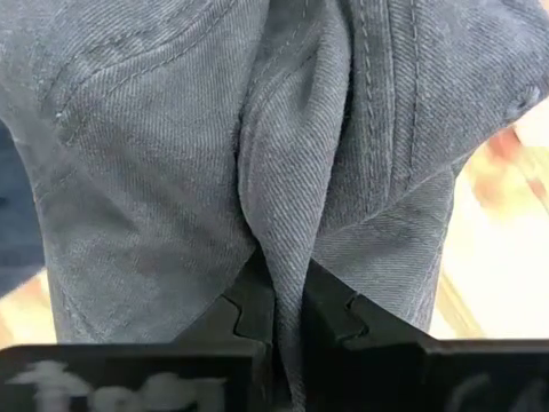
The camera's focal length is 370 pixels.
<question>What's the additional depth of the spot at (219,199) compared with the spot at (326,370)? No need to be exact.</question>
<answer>around 32 mm</answer>
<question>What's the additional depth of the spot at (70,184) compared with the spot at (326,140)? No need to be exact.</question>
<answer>around 29 mm</answer>
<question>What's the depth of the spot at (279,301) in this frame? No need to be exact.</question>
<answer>around 82 mm</answer>
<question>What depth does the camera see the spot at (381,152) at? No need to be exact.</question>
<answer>around 89 mm</answer>
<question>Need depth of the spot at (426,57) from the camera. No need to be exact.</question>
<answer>around 84 mm</answer>
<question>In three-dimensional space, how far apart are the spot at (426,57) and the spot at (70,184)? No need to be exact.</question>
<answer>around 105 mm</answer>
